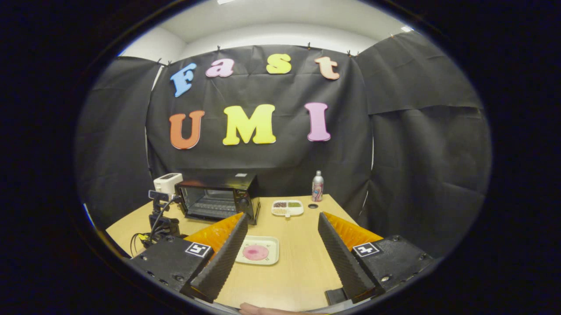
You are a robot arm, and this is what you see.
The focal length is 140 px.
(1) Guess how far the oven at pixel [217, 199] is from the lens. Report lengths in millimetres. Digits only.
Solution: 677
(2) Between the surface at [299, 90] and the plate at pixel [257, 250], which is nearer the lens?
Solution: plate at pixel [257, 250]
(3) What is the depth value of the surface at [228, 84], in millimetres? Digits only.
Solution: 811
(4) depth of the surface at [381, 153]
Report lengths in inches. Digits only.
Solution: 31.3
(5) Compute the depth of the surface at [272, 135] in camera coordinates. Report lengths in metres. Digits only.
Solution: 0.873
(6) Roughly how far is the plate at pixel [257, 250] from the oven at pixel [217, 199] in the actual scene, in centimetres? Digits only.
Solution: 42.9
